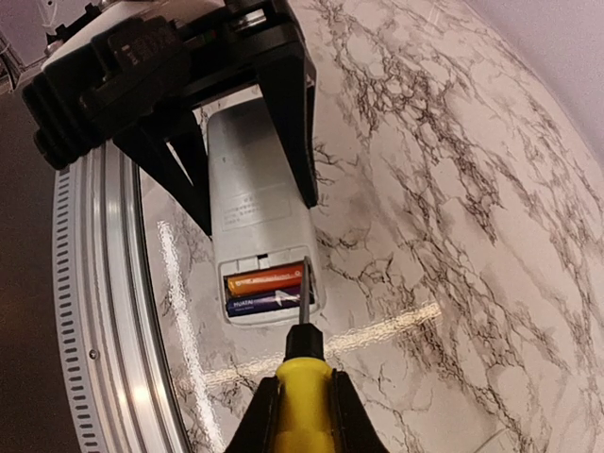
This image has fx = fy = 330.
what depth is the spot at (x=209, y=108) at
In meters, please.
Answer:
0.408 m
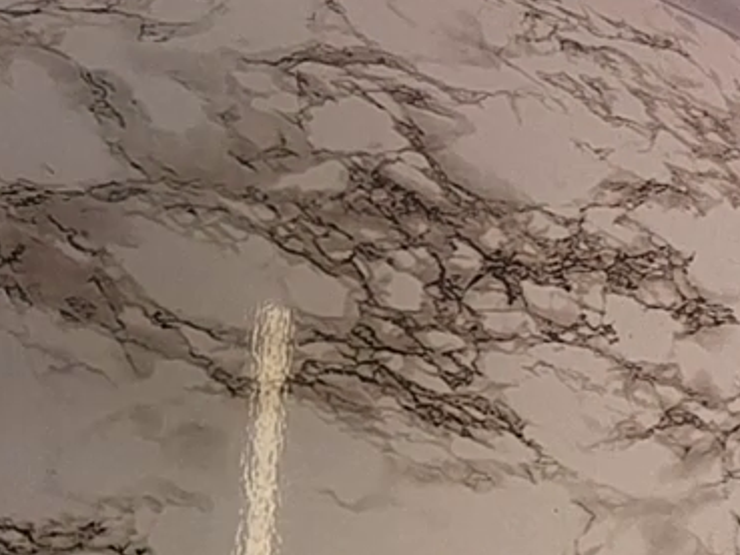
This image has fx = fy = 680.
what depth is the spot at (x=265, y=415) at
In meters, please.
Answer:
0.289 m
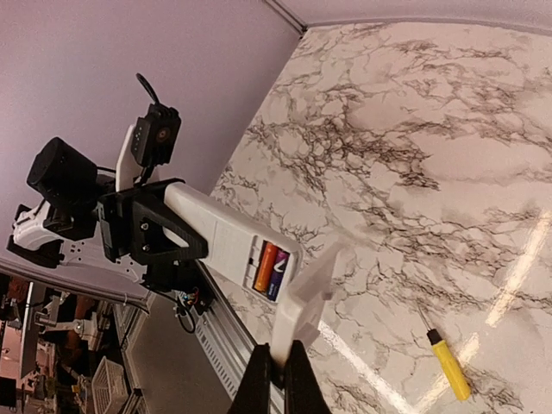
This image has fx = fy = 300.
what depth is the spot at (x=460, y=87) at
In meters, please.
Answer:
0.378 m
